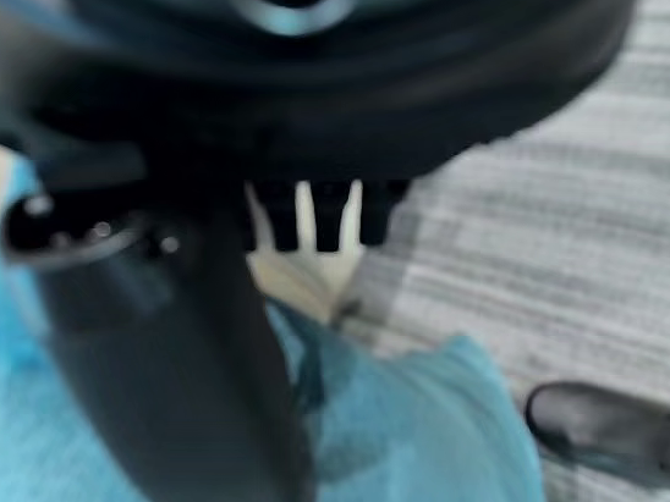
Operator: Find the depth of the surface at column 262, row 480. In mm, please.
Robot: 86 mm
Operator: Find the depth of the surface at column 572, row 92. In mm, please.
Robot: 64 mm
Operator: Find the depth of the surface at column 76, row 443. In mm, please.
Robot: 84 mm
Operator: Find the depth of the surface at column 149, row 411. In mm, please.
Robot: 67 mm
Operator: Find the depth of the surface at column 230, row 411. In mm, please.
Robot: 75 mm
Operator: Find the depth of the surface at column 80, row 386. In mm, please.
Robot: 62 mm
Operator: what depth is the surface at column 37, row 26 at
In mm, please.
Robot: 42 mm
